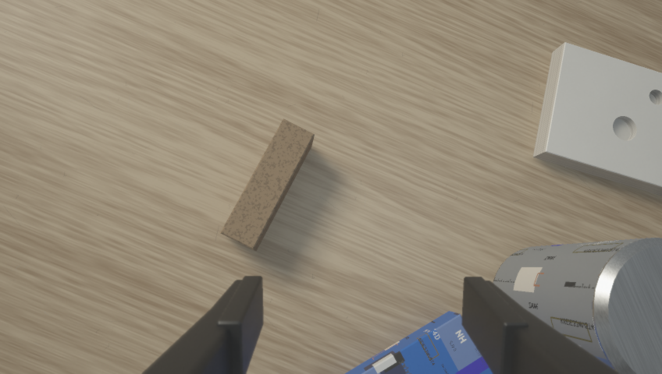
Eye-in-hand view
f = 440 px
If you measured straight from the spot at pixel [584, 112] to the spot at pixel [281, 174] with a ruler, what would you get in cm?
22.7
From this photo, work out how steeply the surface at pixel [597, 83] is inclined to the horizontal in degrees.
0
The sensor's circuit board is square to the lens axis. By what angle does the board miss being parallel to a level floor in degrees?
12
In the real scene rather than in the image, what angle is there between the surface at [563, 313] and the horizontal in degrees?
90
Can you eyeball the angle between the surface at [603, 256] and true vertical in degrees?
0
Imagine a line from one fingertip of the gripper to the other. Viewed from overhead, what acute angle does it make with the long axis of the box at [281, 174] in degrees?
64
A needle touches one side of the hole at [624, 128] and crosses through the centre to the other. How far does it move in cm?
1.9
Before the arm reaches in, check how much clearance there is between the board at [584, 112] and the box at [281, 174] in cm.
16.6
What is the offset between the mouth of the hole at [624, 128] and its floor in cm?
0.6
